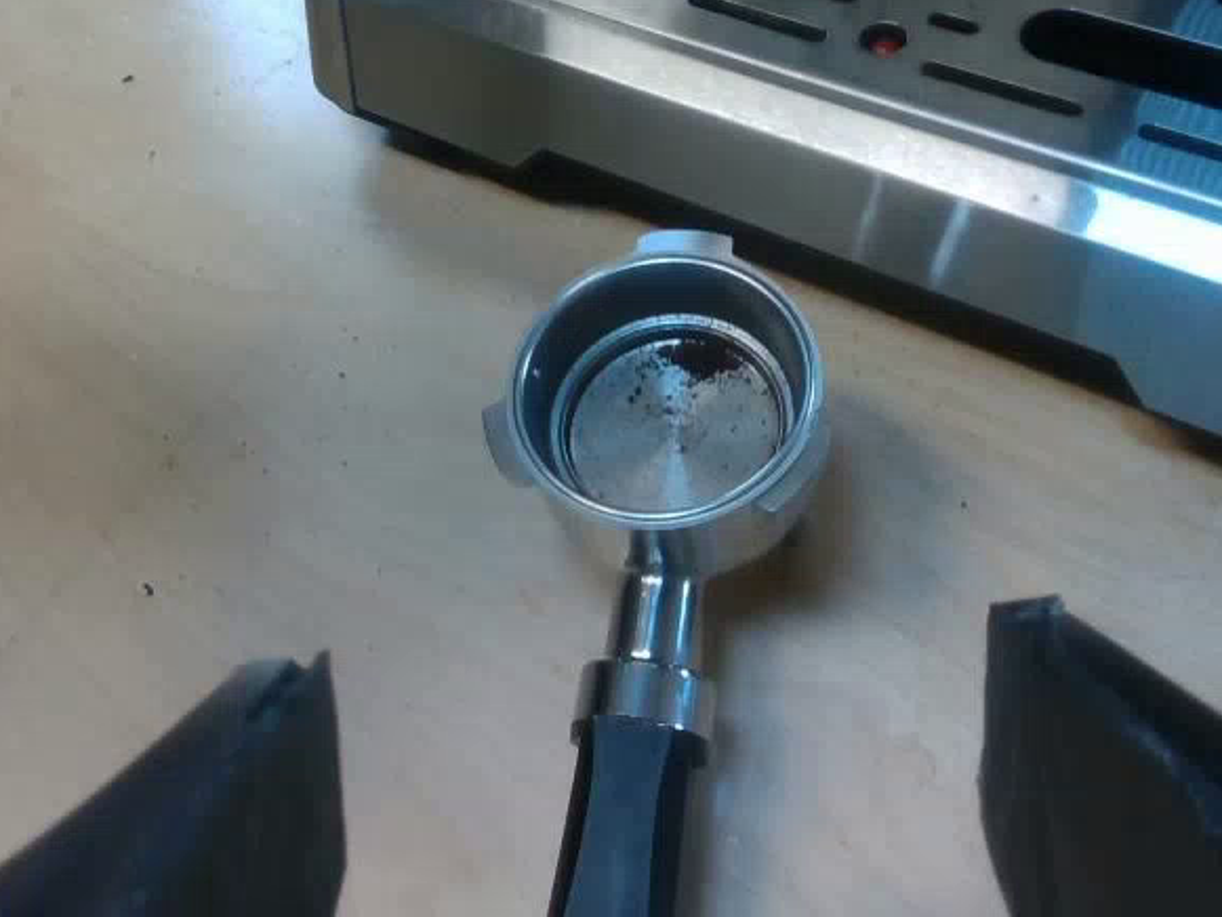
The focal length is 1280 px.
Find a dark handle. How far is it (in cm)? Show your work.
Pixel: (619, 863)
Edge pixels: (568, 813), (682, 830)
Span in pixels = √((682 − 568)² + (830 − 813)²) = 115 px
Physical span ≈ 2.0 cm
Distance from the camera = focal length × physical span / span in pixels = 1280 × 2.0 / 115 = 22.3 cm
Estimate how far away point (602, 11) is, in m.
0.313
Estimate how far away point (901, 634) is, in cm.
27.2
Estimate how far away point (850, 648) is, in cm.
27.2
